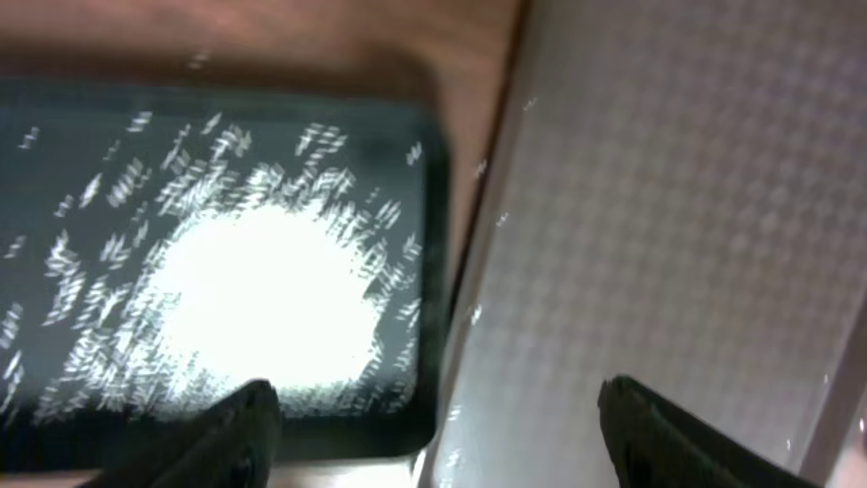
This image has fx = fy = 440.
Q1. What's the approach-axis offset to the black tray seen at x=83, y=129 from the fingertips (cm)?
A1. 15.2 centimetres.

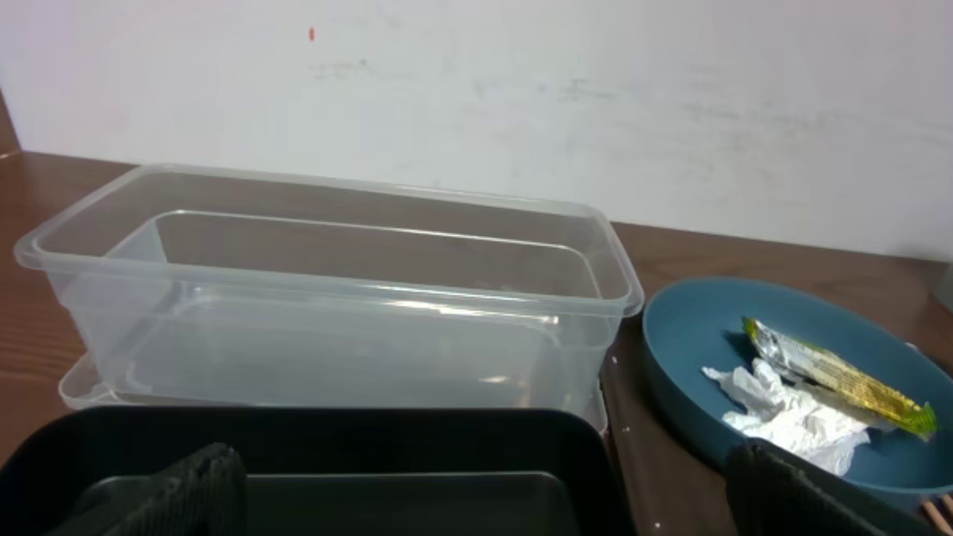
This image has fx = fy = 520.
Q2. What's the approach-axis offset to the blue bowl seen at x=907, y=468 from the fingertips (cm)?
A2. 14.8 centimetres.

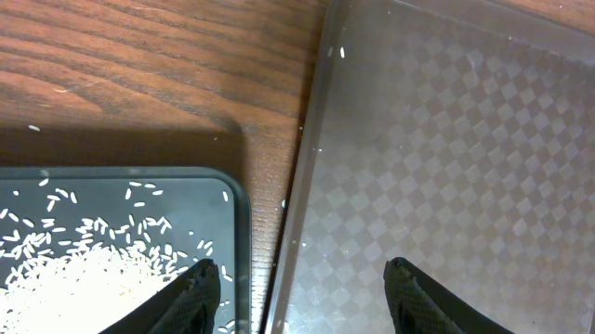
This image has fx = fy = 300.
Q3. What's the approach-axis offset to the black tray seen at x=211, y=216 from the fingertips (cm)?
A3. 9.4 centimetres.

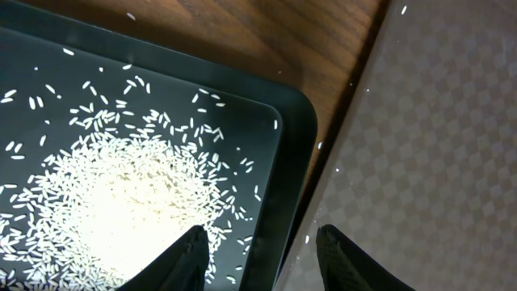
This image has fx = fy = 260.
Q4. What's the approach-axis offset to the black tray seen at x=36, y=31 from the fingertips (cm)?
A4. 9.7 centimetres.

